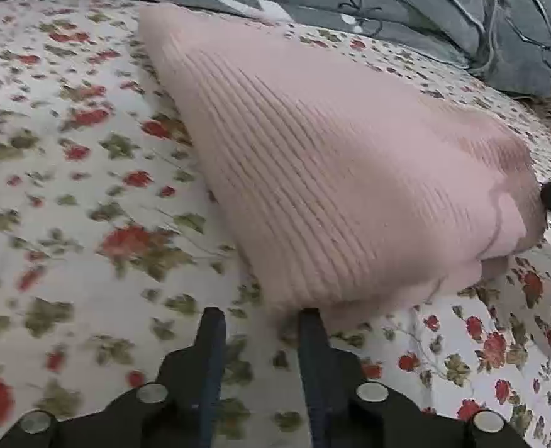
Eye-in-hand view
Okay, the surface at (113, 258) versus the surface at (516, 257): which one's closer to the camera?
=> The surface at (113, 258).
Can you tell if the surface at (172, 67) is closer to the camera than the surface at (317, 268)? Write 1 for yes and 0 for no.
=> 0
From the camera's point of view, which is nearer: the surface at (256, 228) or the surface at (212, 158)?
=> The surface at (256, 228).
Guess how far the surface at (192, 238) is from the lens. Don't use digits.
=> Seventeen centimetres.
